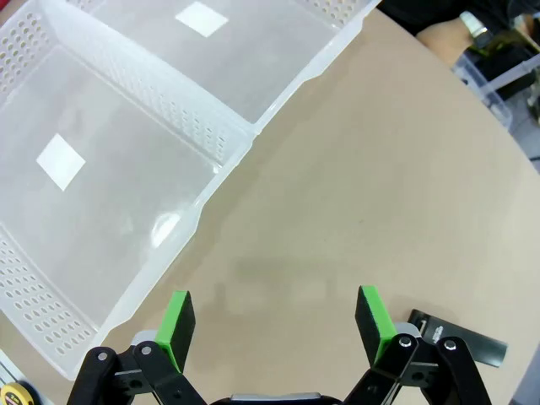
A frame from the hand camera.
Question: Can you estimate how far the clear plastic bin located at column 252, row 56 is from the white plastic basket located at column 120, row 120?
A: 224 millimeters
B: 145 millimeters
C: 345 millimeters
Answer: B

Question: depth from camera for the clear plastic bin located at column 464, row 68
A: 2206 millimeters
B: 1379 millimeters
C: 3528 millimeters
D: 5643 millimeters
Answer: B

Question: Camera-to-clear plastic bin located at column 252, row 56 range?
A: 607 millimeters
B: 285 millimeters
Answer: B

